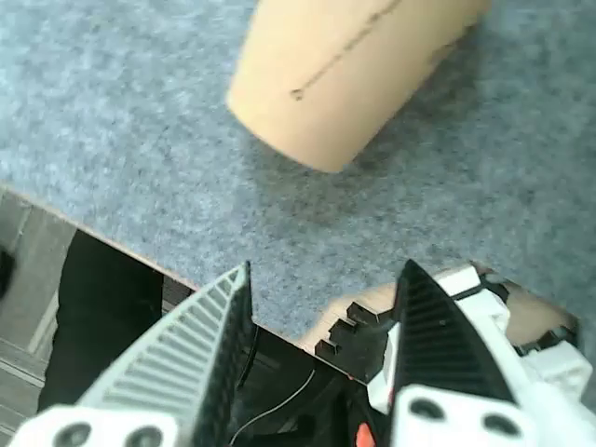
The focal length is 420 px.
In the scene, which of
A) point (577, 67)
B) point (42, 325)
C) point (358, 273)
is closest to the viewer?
point (577, 67)

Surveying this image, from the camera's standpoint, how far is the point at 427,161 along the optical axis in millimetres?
189

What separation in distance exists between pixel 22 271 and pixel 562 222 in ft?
3.682

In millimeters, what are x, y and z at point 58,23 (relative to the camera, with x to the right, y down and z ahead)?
(-102, -86, 179)

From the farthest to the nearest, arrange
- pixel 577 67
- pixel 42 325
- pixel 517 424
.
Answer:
1. pixel 42 325
2. pixel 577 67
3. pixel 517 424

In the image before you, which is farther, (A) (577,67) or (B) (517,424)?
(A) (577,67)

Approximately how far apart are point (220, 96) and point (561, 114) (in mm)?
145

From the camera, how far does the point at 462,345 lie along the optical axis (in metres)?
0.092

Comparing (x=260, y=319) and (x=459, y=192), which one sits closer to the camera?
(x=459, y=192)

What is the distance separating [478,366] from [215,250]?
0.500 ft

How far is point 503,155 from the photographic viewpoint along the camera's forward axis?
0.610ft

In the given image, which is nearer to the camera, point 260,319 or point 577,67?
point 577,67

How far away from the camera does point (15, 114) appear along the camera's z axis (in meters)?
0.197

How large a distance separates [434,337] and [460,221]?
0.381 ft

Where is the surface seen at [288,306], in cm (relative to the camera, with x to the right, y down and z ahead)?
(-0.5, 4.4, 22.6)

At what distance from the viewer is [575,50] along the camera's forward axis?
168mm

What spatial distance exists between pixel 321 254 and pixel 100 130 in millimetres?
120

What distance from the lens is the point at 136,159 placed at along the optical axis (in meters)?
0.199

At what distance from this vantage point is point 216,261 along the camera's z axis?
8.59 inches

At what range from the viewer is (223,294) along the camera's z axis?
4.51 inches

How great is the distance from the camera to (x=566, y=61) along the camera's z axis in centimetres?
16.9

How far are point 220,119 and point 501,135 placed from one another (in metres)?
0.123

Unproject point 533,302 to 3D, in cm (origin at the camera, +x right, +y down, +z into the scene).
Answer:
(12.4, 4.1, 22.2)
